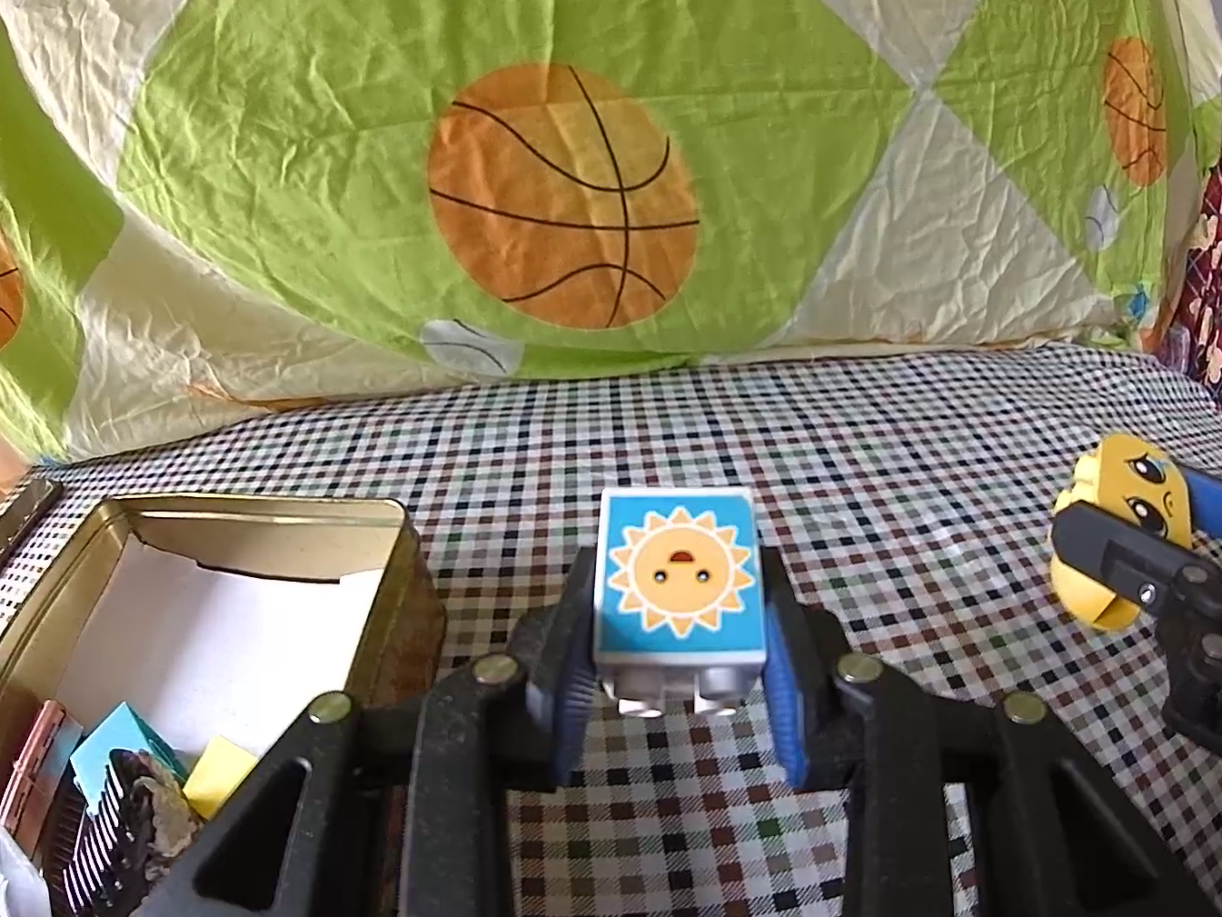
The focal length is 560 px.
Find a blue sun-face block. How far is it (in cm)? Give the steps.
Pixel: (680, 579)
Opposite edges: (595, 601), (762, 601)
Apparent size = 762 - 595 = 167 px
Actual size ≈ 3.1 cm
Depth = focal length × actual size / apparent size = 560 × 3.1 / 167 = 10.4 cm
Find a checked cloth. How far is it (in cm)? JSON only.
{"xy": [907, 481], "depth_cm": 28.0}
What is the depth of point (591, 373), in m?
0.37
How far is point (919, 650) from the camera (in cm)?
18.6
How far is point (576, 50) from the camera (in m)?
0.25
